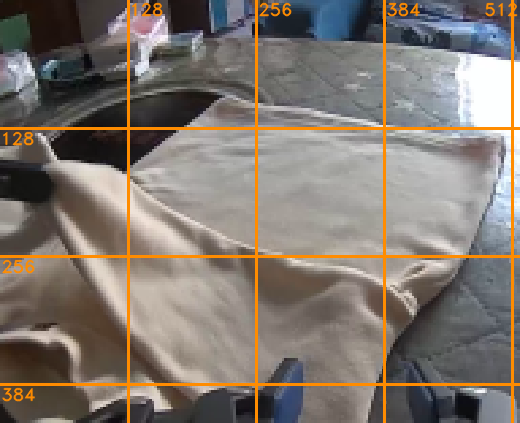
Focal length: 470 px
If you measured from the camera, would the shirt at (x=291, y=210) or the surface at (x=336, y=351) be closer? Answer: the surface at (x=336, y=351)
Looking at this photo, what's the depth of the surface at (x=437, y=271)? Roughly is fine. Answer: 240 mm
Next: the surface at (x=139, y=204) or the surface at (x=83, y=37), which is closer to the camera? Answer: the surface at (x=139, y=204)
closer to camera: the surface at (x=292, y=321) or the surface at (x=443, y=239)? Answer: the surface at (x=292, y=321)
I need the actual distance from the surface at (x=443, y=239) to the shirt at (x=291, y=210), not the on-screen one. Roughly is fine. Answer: 102 mm
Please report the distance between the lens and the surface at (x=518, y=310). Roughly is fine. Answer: 220 mm
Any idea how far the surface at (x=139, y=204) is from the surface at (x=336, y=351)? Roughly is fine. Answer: 135 mm
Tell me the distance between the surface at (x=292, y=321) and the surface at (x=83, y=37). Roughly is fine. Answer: 2850 mm
